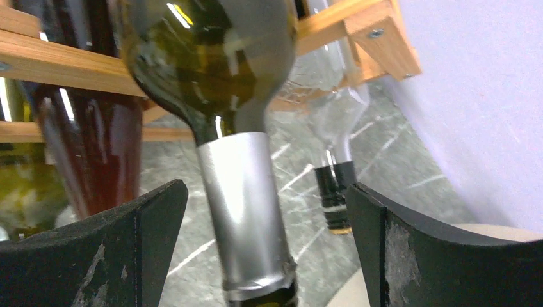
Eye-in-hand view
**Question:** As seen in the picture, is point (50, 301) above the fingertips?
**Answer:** No.

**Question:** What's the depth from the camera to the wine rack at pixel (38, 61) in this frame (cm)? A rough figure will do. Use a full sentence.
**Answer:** Measured from the camera, the wine rack is 10 centimetres away.

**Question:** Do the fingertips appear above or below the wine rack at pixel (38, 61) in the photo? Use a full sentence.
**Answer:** In the photo, the fingertips are below the wine rack at pixel (38, 61).

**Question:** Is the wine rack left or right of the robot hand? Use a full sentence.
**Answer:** Horizontally, the wine rack is offset from the gripper to the left.

